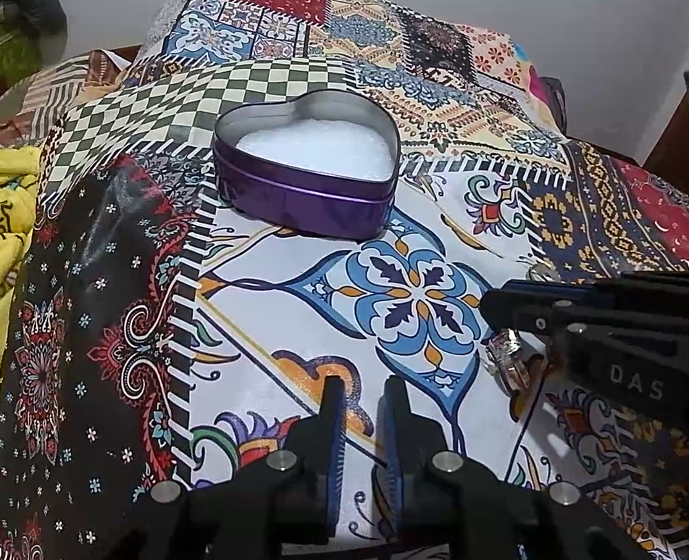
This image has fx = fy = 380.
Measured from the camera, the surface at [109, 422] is 12.7 cm away.
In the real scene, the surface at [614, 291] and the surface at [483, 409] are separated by 8.6 cm, point to point.
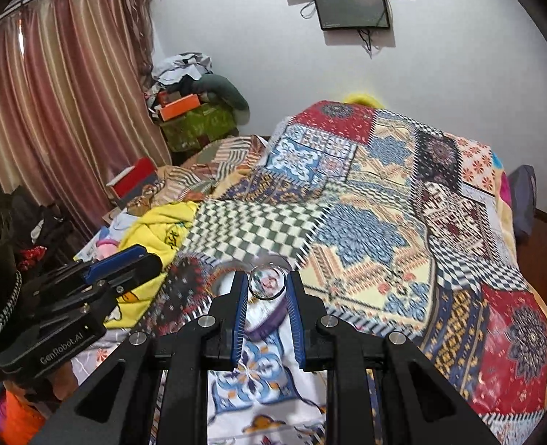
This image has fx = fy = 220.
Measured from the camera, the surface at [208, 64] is 130.1 cm away.
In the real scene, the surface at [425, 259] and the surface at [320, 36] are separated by 135.9 cm, point to point.
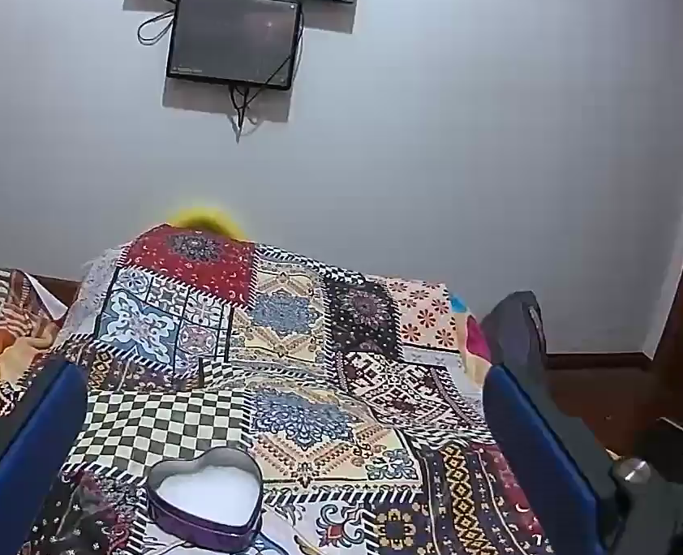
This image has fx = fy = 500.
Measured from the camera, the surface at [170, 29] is 139.5 cm away.
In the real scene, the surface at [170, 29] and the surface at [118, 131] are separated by 38.2 cm, point to point.
